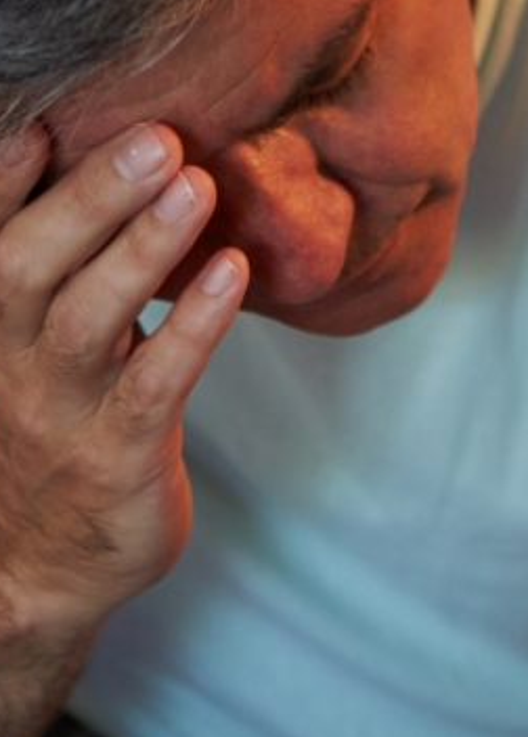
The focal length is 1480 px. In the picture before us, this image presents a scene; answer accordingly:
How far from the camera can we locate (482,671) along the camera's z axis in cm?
114

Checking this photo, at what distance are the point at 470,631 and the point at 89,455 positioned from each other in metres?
0.39

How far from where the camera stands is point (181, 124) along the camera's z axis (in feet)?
2.31

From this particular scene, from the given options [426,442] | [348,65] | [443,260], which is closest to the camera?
[348,65]

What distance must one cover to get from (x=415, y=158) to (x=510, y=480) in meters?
0.33

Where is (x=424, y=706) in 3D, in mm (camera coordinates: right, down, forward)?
(124, 260, 1160)

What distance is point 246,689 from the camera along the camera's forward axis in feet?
3.87

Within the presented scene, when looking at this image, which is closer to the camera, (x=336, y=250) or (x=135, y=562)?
(x=336, y=250)

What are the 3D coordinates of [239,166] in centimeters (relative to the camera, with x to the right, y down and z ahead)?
(-1, -10, 74)

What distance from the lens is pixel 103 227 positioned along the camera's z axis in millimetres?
732

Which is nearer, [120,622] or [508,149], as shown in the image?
[508,149]

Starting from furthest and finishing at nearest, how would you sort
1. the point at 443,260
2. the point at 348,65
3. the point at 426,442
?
the point at 426,442 > the point at 443,260 > the point at 348,65

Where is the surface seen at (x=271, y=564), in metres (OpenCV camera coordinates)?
(0.01, 0.15, 1.12)

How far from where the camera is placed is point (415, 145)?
30.7 inches

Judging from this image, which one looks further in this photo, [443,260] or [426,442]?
[426,442]

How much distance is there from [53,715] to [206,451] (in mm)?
213

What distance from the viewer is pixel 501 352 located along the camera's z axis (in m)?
1.01

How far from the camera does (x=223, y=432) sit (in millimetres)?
1062

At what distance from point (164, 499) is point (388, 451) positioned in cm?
21

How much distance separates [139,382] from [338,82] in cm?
20

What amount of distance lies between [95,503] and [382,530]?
10.4 inches

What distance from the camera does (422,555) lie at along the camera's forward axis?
3.54 feet

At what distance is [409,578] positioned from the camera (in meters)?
1.09
